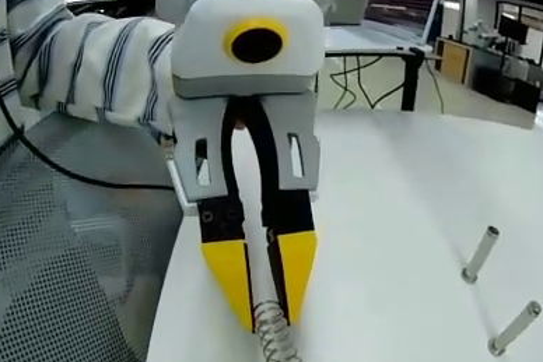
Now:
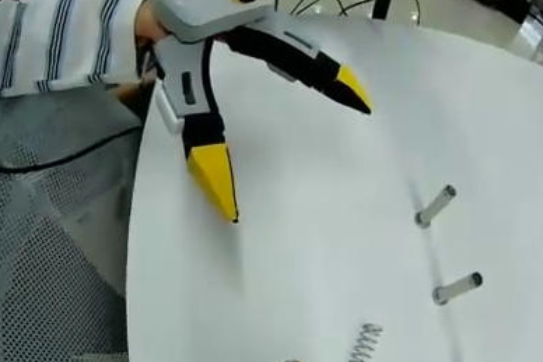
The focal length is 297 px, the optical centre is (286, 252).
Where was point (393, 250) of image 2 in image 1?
[443, 302]
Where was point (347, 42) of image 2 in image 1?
[379, 126]
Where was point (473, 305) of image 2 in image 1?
[531, 350]
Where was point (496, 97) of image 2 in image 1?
[518, 161]
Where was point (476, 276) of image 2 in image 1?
[533, 305]
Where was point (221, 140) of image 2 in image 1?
moved
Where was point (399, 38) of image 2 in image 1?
[426, 122]
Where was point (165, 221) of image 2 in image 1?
[203, 272]
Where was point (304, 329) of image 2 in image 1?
out of view
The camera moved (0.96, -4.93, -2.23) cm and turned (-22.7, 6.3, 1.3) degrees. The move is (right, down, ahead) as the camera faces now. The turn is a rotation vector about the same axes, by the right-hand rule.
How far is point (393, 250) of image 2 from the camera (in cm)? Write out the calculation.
Same point in image 1: (443, 302)
Lens distortion: too large to triangulate
Depth ≈ 25.1 cm
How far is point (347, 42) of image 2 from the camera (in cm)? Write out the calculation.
Same point in image 1: (379, 126)
Lens distortion: too large to triangulate
Depth ≈ 36.5 cm
